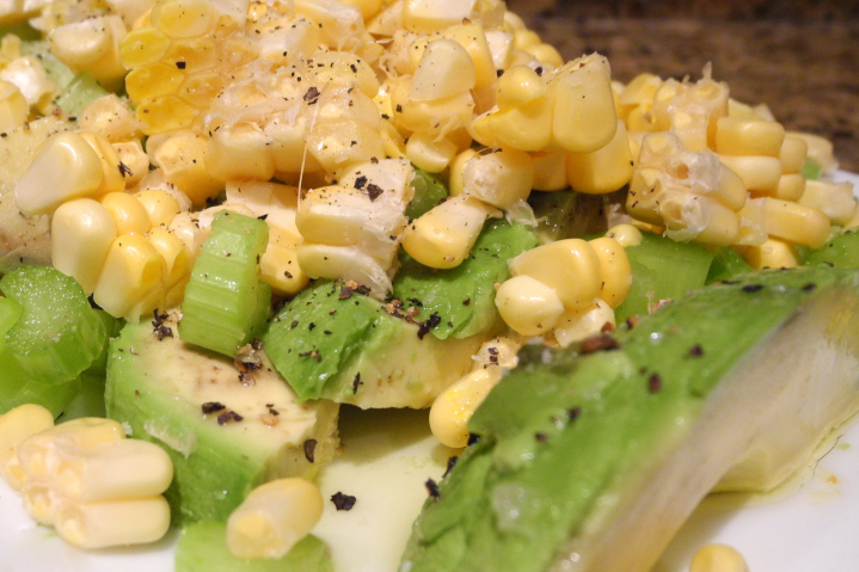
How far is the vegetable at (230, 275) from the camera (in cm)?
14.7
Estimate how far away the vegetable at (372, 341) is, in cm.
10.9
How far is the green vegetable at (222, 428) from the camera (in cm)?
11.9
